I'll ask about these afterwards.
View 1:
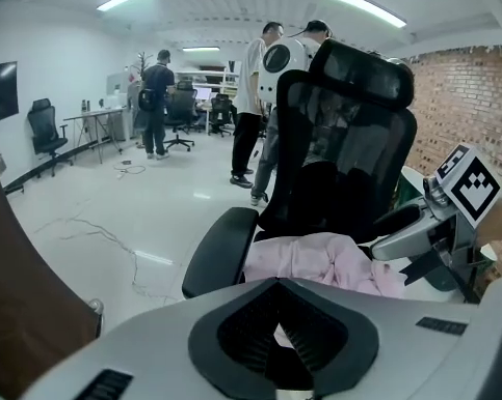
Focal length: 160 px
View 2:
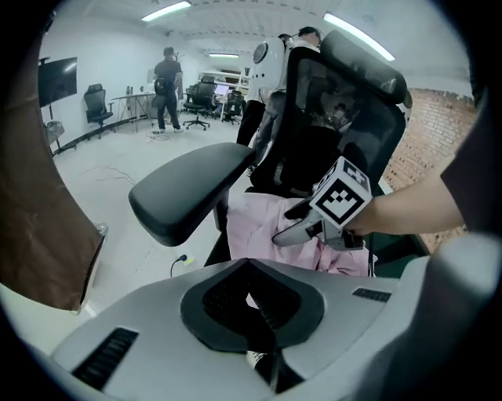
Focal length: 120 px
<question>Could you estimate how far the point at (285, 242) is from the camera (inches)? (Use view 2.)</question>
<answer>9.2</answer>
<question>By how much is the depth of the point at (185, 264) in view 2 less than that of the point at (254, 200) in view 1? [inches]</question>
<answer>39.6</answer>
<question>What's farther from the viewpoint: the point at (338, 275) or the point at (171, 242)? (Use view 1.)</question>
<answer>point at (171, 242)</answer>
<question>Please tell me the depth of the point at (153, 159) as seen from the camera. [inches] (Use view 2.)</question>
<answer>47.1</answer>
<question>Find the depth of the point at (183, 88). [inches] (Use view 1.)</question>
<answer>100.5</answer>
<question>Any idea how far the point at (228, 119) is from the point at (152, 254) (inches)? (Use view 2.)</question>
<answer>183.5</answer>
